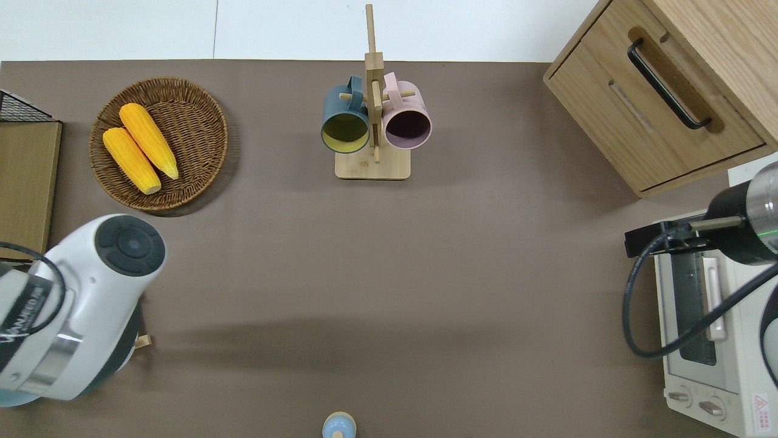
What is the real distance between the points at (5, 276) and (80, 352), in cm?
9.0
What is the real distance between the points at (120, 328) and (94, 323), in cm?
2.7
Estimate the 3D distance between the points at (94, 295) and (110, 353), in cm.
5.9
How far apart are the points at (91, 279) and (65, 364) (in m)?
0.076
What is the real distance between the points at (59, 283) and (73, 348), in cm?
8.4
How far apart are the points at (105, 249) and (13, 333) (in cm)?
9.3
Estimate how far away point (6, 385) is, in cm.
36.6
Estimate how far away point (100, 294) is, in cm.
39.5
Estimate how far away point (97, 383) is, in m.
0.402
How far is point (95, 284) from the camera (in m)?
0.394
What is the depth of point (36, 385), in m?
0.372
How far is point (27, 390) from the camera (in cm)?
37.5
